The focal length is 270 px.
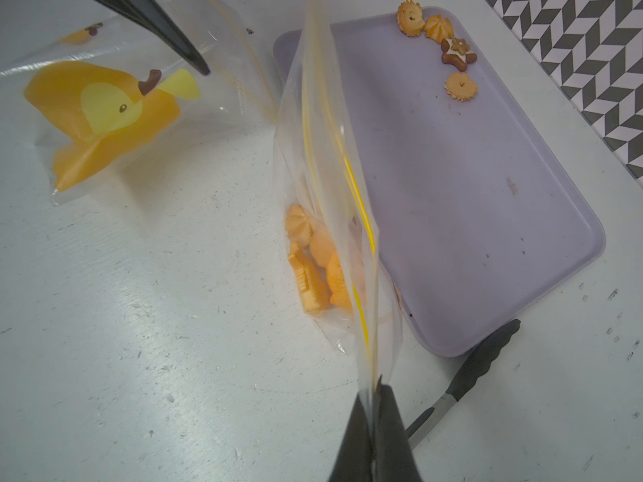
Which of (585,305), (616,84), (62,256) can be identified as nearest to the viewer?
(62,256)

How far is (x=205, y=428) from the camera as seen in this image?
0.215 m

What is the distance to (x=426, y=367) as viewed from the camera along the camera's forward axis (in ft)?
0.795

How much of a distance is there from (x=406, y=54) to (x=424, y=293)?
12.88 inches

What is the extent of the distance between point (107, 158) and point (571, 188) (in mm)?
515

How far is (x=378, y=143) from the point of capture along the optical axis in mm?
326

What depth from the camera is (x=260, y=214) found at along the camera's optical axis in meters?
0.277

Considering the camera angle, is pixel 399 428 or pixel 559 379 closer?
pixel 399 428

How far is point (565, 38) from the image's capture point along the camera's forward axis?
0.375m

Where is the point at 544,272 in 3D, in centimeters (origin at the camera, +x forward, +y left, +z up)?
(29.1, -26.3, -3.4)

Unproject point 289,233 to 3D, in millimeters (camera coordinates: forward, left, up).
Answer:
(259, 28, 6)

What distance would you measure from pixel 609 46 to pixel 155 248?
0.609 meters

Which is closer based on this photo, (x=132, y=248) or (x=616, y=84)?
(x=132, y=248)

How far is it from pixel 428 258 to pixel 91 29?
348 millimetres

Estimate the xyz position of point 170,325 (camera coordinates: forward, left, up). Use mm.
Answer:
(237, 124, -66)

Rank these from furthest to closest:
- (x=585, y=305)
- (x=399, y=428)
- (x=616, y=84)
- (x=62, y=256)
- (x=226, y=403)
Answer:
1. (x=616, y=84)
2. (x=585, y=305)
3. (x=62, y=256)
4. (x=226, y=403)
5. (x=399, y=428)

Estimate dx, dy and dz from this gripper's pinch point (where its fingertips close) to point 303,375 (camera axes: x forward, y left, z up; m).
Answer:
(0.138, 0.025, -0.055)

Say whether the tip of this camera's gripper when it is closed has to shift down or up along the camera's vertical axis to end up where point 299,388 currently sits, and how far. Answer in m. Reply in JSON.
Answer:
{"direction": "down", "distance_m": 0.063}

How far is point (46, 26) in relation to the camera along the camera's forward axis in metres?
0.332

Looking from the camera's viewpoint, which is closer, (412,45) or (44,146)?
(44,146)

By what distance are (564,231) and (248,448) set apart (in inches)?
16.20

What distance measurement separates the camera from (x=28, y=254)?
24.8 cm

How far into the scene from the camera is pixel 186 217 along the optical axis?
27.0 cm

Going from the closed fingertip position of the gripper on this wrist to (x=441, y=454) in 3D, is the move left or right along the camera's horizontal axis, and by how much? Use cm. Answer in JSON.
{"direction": "right", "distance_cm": 9.2}

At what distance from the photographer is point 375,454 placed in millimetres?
63

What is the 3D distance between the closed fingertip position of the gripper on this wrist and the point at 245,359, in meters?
0.163

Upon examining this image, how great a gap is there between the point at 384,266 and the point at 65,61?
30.5cm
